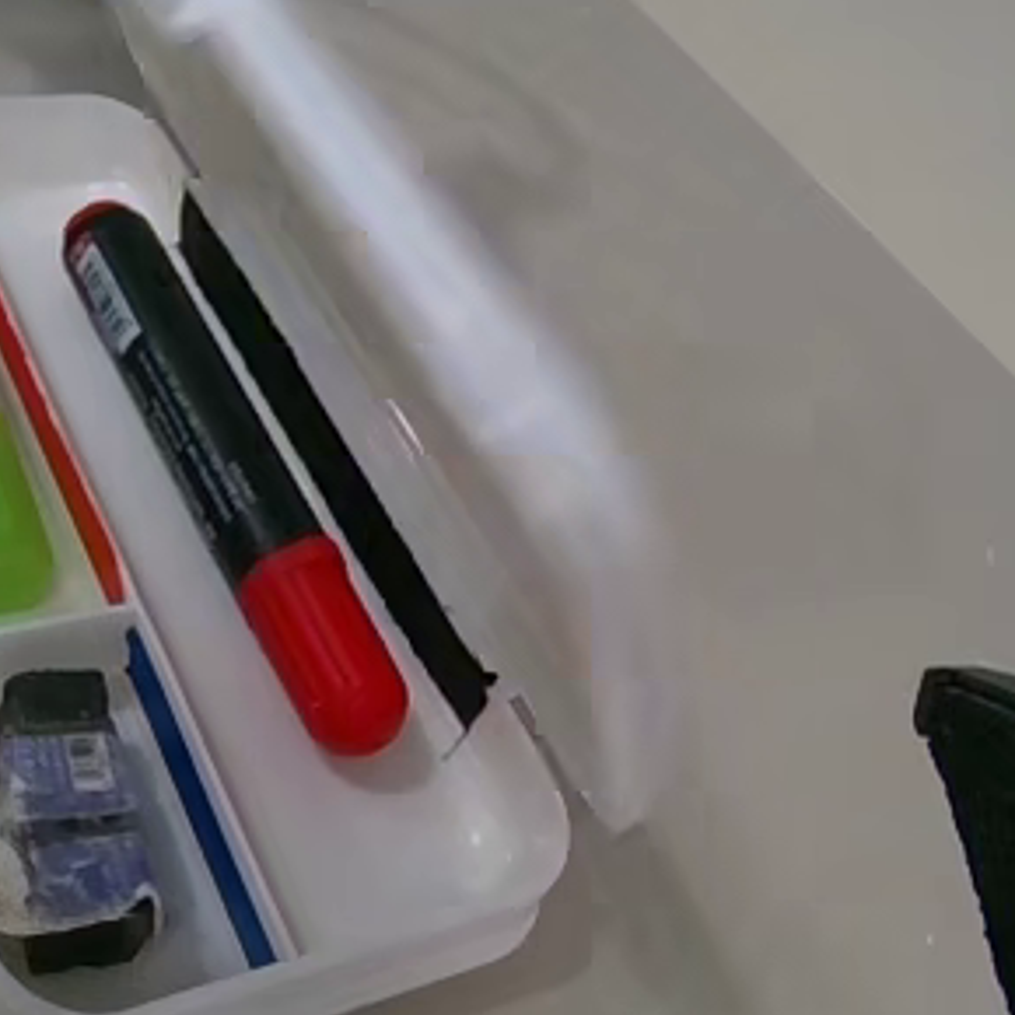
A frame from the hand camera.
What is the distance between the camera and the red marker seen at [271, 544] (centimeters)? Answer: Roughly 22.3 centimeters
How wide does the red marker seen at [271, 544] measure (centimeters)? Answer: Roughly 1.7 centimeters
